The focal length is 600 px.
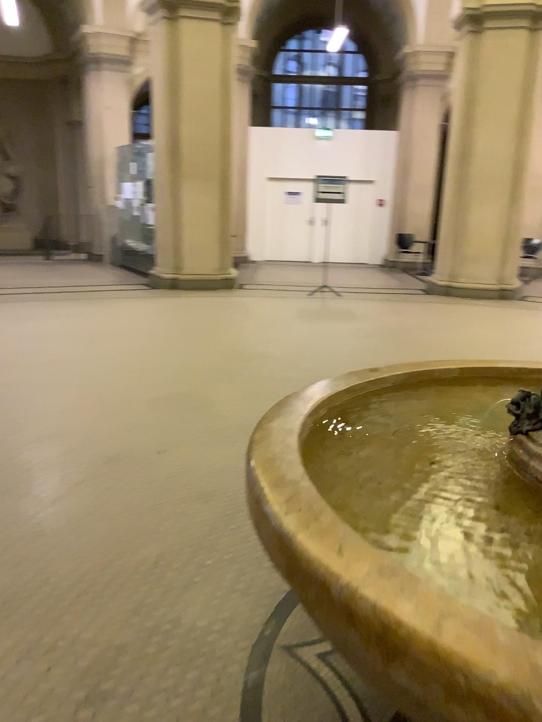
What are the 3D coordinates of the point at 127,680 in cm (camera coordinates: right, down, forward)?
(-42, 96, 177)

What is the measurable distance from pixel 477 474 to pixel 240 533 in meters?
1.23

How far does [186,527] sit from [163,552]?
21 cm

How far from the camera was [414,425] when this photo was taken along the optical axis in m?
1.98

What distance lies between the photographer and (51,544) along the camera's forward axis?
2445mm

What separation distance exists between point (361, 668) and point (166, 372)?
3.97 metres

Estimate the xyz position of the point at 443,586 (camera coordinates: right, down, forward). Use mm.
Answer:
(340, 458, 1178)

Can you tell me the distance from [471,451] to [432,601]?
0.95 metres

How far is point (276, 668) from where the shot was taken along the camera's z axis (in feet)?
6.00

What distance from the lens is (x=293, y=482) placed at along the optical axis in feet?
4.31

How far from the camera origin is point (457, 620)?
89 centimetres

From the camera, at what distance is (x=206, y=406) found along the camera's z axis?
4.11 m

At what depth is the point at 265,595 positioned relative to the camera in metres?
2.19

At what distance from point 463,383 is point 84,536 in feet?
5.46

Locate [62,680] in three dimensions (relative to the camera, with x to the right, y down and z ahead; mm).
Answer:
(-611, 962, 1768)

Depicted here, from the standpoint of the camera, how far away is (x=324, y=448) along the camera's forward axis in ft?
5.80

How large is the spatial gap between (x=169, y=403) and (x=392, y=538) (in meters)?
2.94

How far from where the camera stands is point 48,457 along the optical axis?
10.7 ft
